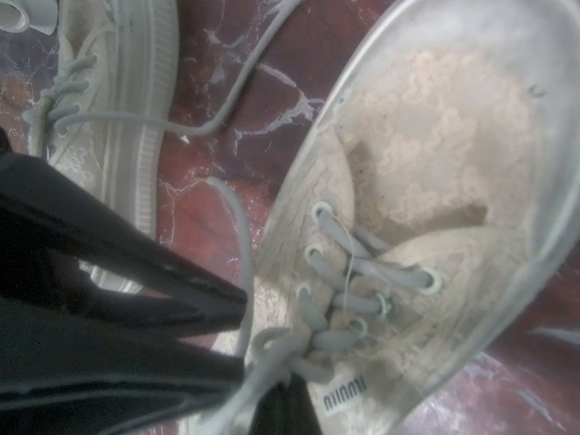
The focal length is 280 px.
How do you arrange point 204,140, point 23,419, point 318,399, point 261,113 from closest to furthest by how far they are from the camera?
1. point 23,419
2. point 318,399
3. point 261,113
4. point 204,140

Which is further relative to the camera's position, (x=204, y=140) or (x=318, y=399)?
(x=204, y=140)

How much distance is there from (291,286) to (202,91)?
156 mm

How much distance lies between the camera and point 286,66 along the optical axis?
168 mm

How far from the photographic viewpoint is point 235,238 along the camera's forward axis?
0.189 meters

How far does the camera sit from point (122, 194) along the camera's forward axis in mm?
202

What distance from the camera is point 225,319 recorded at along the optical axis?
97 millimetres

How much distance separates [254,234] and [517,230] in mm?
132

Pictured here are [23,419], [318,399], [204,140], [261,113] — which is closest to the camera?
[23,419]

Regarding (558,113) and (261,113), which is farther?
(261,113)

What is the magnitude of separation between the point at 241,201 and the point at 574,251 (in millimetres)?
160

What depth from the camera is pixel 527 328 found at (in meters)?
0.115

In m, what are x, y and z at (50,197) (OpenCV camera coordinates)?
(-0.067, -0.005, 0.077)

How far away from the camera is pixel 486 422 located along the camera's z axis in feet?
0.400

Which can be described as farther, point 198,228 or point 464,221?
point 198,228

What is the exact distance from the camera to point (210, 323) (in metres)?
0.098

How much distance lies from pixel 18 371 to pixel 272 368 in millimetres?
58

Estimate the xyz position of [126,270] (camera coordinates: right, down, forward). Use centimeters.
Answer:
(-4.9, 1.5, 8.2)

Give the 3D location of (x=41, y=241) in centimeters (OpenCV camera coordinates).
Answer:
(-6.9, 0.6, 7.6)

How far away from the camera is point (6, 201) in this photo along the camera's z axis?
2.76 inches

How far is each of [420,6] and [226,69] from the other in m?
0.136

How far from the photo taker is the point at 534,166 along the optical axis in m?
0.077

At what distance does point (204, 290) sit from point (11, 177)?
0.195 feet
